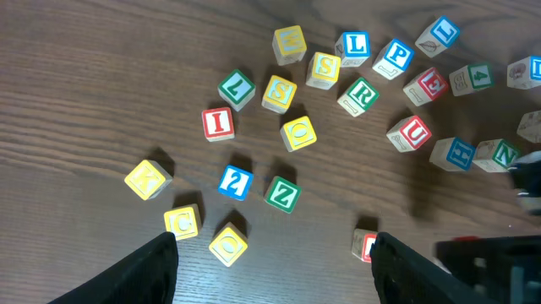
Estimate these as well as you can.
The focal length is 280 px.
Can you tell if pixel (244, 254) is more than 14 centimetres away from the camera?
Yes.
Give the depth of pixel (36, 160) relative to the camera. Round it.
29 centimetres.
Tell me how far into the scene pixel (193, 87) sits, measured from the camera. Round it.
32 centimetres.
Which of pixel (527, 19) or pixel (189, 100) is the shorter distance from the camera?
Pixel (189, 100).
